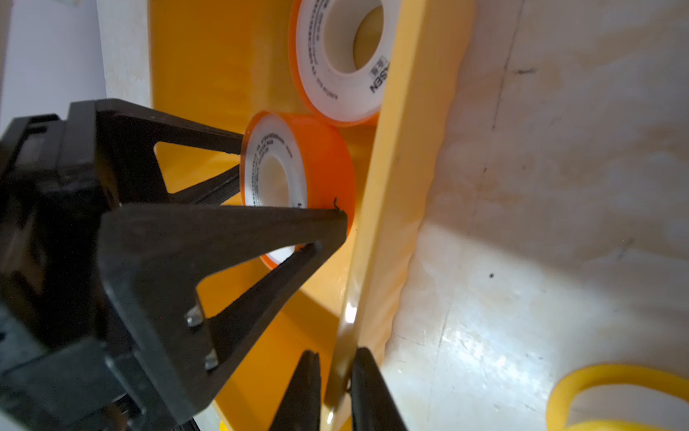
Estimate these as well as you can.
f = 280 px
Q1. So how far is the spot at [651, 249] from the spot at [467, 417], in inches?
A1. 3.9 inches

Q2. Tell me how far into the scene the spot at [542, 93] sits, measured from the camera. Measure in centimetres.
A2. 9.8 centimetres

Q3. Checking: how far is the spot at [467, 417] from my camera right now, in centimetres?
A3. 13.6 centimetres

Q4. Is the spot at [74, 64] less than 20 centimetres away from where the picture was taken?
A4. Nope

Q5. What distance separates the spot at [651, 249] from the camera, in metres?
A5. 0.088 metres

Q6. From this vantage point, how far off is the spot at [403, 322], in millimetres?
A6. 150 millimetres

